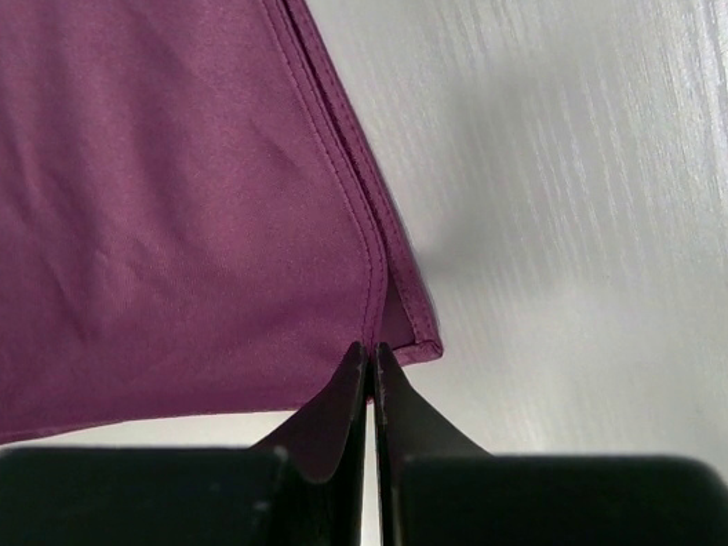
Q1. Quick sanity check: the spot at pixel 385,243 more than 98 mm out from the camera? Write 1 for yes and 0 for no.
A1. 1

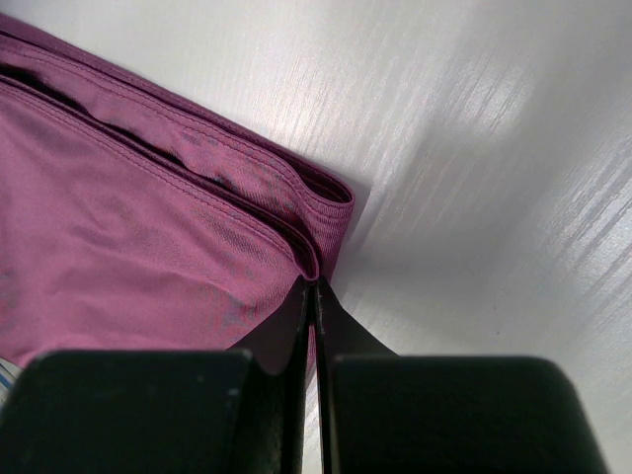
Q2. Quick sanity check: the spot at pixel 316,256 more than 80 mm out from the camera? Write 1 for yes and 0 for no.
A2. 1

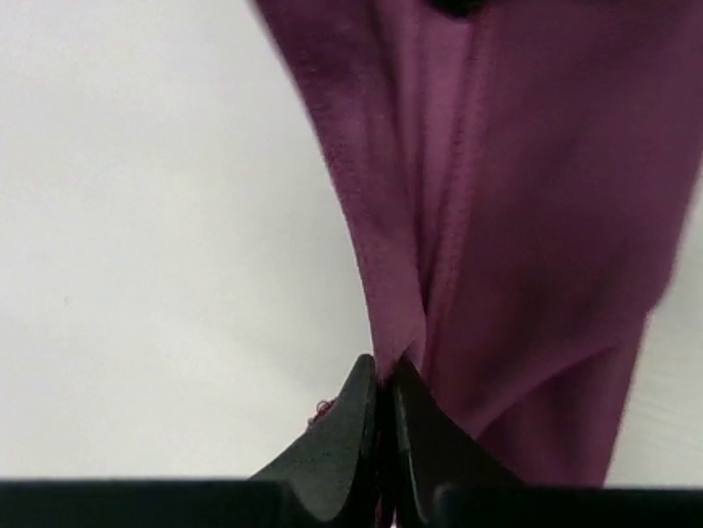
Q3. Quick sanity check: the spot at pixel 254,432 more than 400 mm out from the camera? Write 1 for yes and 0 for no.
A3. 0

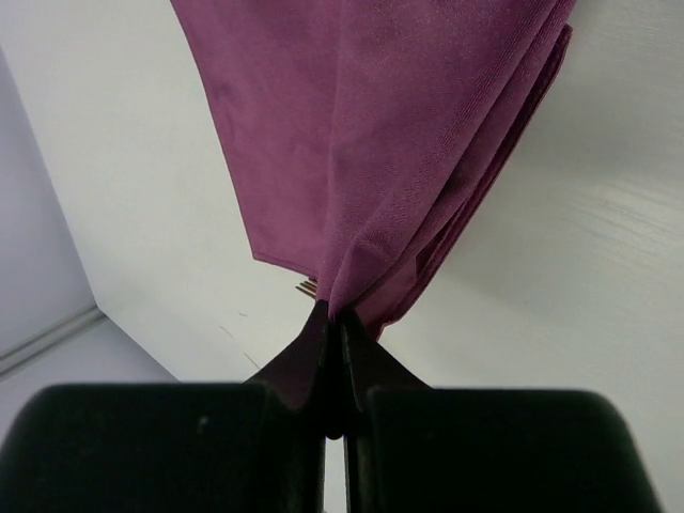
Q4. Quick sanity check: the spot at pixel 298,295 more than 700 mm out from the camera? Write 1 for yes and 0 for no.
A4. 0

